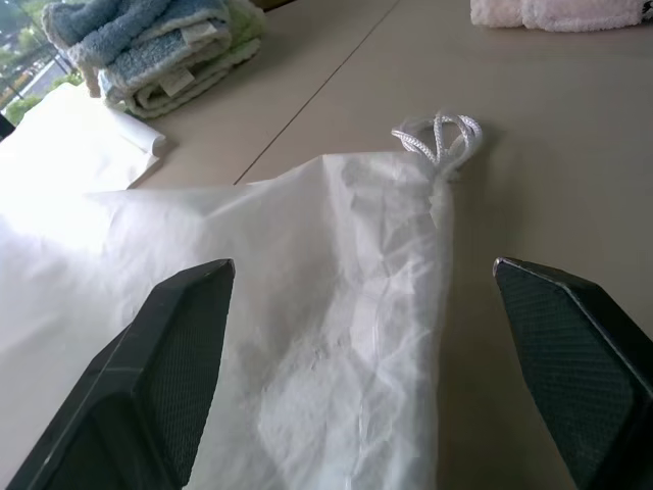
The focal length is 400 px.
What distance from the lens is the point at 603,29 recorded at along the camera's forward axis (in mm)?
192

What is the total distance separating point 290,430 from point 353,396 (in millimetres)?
21

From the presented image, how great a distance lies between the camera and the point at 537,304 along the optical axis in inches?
3.23

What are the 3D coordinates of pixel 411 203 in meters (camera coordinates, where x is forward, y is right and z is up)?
(0.136, 0.028, 0.014)

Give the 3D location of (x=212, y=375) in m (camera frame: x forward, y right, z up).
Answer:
(0.081, -0.024, -0.027)

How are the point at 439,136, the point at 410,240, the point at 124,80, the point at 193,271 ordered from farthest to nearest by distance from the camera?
the point at 124,80 → the point at 439,136 → the point at 410,240 → the point at 193,271

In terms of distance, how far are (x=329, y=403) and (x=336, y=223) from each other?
0.07 m

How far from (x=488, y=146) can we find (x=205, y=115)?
21.3 centimetres

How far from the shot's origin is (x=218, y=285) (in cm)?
8.9

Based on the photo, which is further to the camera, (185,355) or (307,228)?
(307,228)

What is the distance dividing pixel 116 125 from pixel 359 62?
0.19 meters

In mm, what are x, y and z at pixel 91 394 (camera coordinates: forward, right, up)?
(55, -33, -21)

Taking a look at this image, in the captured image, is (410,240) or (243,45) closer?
(410,240)

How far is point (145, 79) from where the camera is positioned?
30.1cm

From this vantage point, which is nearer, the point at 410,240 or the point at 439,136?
the point at 410,240

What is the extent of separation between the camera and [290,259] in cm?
14.8

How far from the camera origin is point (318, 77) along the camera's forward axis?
270 millimetres

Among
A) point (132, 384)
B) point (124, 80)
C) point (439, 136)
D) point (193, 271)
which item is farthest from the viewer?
point (124, 80)

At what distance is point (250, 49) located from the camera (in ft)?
1.11

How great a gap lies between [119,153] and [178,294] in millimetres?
264

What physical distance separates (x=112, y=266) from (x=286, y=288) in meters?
0.08

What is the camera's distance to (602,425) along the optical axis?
62mm

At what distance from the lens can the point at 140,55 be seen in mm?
301
